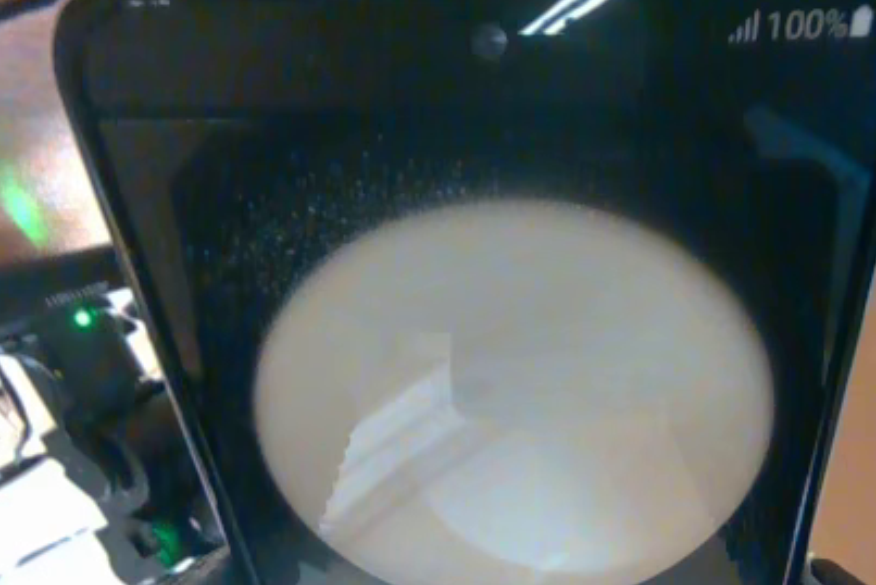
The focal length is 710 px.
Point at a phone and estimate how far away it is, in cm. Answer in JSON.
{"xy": [494, 181], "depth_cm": 6.3}
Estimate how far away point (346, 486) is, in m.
0.079
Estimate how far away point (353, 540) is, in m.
0.083
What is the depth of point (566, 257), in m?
0.066
